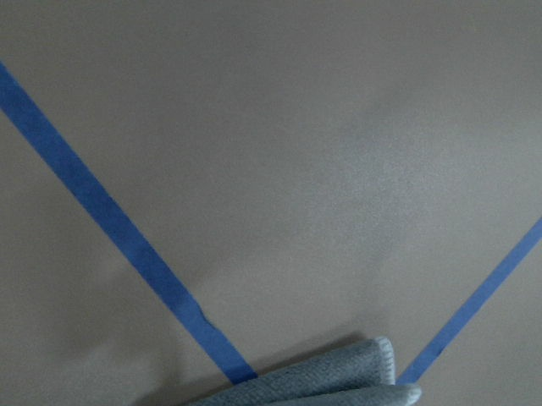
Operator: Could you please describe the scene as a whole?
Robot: A smooth grey surface fills most of the view, and two blue strips run diagonally across it, one on the left and one on the right. A piece of folded blue-grey fabric extends into view at the bottom, between the lower ends of the strips. The lighting is dim, and the rest of the surface is bare.
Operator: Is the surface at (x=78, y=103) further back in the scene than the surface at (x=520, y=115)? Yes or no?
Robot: no
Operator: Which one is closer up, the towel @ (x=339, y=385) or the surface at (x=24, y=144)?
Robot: surface at (x=24, y=144)
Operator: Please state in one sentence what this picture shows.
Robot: The picture shows a plain grey surface marked with two strips of blue tape, with part of a folded blue-grey fabric item at the bottom edge.
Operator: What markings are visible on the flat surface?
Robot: Two diagonal blue stripes
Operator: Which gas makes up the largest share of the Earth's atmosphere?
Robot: Nitrogen
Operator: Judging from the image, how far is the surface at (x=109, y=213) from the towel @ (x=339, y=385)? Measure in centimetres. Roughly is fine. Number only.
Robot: 13
